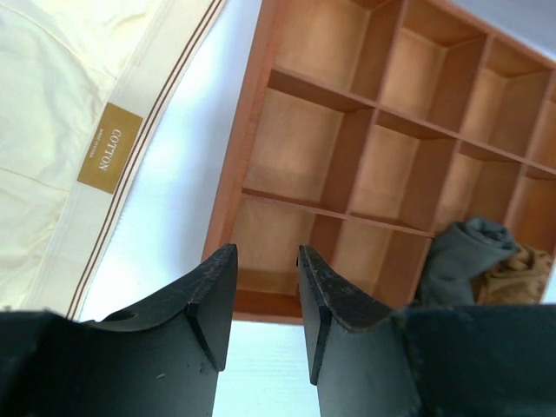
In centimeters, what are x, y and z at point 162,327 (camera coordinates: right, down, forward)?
(-2.1, 2.1, 6.1)

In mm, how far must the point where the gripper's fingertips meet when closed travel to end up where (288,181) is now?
128

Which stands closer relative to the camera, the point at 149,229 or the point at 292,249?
the point at 149,229

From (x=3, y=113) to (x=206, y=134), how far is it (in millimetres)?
122

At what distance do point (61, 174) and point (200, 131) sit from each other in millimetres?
95

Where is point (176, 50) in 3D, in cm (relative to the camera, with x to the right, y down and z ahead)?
(-7.0, -10.9, 22.7)

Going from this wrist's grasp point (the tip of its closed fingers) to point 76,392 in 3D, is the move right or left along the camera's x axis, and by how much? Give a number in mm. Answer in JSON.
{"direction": "left", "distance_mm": 19}

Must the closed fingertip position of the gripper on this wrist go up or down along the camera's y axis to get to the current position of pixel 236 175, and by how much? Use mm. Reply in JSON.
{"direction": "up", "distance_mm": 40}

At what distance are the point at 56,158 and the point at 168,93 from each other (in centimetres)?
8.3

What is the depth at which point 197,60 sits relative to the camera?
235 mm

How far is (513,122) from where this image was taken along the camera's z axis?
30.3 centimetres

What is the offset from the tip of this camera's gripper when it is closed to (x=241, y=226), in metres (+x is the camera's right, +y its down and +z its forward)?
(-0.025, -0.006, 0.120)

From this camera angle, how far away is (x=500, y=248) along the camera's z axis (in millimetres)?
252

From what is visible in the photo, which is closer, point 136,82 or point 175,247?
point 136,82

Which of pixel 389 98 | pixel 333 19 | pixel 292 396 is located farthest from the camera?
pixel 292 396

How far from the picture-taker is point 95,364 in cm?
4.4

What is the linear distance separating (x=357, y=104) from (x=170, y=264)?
0.182 meters

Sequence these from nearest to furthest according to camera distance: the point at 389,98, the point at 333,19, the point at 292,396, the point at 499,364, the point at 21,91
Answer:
the point at 499,364, the point at 21,91, the point at 333,19, the point at 389,98, the point at 292,396

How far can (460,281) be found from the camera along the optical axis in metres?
0.269

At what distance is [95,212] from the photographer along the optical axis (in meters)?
0.230

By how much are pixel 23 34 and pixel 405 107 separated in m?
0.271

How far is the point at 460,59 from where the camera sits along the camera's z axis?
0.270m

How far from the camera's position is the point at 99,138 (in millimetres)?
219

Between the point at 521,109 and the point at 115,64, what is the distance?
0.331 meters

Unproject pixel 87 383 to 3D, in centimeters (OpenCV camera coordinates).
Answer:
(-2.5, 2.2, 4.3)

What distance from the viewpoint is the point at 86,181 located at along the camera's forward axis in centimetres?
22.3

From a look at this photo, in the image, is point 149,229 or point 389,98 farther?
point 389,98
